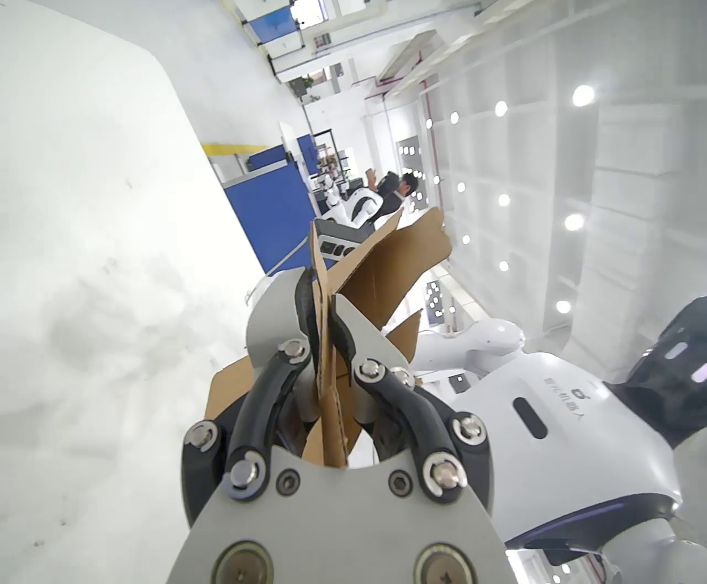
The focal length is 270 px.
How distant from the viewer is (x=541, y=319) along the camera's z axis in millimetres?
4802

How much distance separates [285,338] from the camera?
0.096 metres

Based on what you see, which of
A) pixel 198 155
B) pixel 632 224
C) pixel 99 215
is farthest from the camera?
pixel 632 224

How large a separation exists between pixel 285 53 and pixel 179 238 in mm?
6537

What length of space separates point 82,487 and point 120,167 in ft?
1.230

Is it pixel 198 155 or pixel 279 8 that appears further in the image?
pixel 279 8

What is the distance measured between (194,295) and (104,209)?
0.546ft

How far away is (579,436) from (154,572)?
52.2 centimetres

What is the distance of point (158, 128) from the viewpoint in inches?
17.54

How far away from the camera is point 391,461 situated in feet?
0.208

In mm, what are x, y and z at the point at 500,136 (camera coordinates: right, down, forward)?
(2710, -2805, 4440)

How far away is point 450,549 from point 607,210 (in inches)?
192.40

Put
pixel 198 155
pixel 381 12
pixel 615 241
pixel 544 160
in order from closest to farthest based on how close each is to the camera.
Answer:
pixel 198 155, pixel 615 241, pixel 544 160, pixel 381 12

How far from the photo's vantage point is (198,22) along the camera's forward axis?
2625 millimetres

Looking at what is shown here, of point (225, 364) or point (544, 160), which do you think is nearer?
point (225, 364)

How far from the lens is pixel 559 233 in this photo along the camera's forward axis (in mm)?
4005

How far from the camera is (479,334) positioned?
1.990ft

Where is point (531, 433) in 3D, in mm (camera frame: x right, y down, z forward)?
(276, 200, 376)

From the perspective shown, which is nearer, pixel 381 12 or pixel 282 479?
pixel 282 479

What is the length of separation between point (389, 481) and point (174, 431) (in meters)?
0.357

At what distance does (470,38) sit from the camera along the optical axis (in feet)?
14.127

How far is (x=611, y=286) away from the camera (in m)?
3.557

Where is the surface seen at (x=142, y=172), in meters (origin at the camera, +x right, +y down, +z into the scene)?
(-0.304, -0.189, 0.382)
